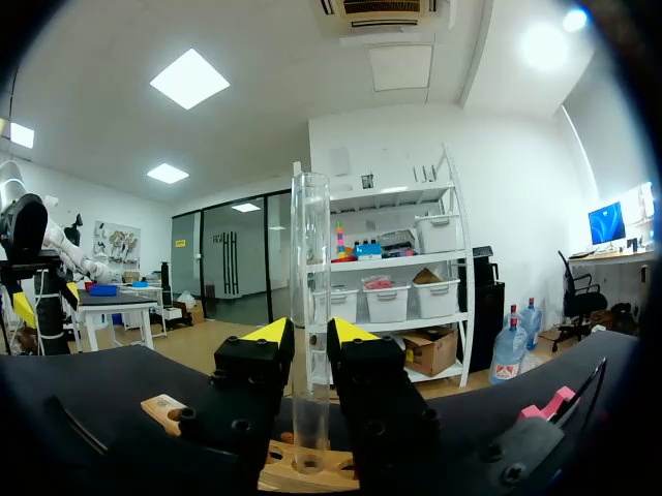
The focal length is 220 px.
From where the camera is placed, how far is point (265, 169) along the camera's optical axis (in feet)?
11.44

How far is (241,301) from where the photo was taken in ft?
11.94

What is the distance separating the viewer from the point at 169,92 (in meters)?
1.29

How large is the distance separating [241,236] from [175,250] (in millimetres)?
2057

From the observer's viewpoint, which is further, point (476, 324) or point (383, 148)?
point (383, 148)

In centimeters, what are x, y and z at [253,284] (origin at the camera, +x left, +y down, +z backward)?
(108.4, 76.7, -360.5)

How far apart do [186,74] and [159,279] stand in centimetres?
375.7

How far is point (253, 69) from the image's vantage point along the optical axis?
4.584ft

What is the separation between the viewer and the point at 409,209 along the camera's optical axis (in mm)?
1785

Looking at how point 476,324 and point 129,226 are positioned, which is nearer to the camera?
point 476,324

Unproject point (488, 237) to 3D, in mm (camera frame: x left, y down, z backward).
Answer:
(-1560, -27, -1540)

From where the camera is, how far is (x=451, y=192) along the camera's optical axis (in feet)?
4.40

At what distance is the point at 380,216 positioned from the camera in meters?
1.86

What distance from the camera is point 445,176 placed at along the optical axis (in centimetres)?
168.1

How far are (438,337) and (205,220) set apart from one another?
14.424ft

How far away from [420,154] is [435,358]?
1.72m

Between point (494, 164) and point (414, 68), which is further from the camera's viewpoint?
point (494, 164)
